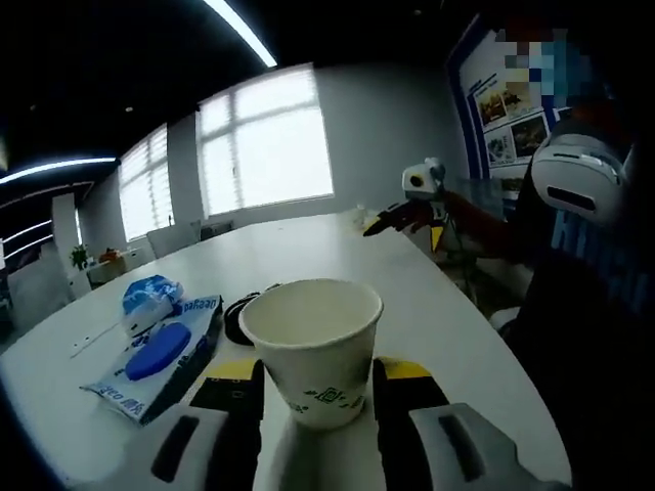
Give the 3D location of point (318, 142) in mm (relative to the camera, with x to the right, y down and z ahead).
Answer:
(-49, -1291, 2135)

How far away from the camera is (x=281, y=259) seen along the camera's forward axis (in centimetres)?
54.8

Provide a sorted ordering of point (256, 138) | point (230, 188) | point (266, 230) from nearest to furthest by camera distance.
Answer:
point (266, 230) < point (256, 138) < point (230, 188)

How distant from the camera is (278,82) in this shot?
195.9cm

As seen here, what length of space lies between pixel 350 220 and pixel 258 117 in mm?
2059

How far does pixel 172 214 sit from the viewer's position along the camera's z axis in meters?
2.69

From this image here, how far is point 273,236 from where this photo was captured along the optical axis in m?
0.94

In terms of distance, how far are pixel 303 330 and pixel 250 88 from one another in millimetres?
3094

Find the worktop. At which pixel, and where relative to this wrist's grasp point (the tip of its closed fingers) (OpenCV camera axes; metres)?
(308, 256), offset (-0.035, -0.060, 0.423)

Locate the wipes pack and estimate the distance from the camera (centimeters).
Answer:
(159, 353), 16.3 centimeters

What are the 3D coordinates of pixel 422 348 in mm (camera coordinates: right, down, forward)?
(93, 83, 177)

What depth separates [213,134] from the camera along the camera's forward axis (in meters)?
2.29

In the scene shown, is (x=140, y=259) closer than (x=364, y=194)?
No

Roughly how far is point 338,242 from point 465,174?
2.15 meters

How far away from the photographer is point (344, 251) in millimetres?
546

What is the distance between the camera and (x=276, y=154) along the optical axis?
2.26 m

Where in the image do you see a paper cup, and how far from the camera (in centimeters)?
[313,348], 7.8 centimeters

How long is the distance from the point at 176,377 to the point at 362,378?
15.9cm

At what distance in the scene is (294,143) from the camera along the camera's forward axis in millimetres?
2187

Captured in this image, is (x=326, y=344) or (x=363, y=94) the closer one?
(x=326, y=344)
